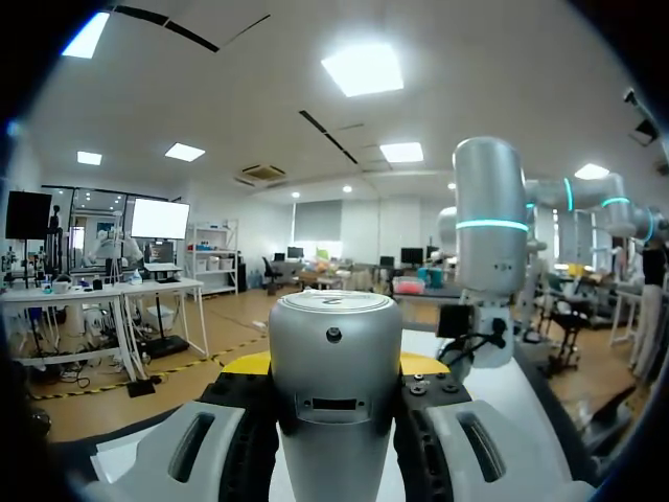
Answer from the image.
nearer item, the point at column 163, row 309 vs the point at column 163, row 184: point at column 163, row 309
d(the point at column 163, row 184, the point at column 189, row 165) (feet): 5
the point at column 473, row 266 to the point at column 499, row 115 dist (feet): 9
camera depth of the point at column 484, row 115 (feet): 6
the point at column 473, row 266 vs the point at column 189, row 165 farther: point at column 189, row 165
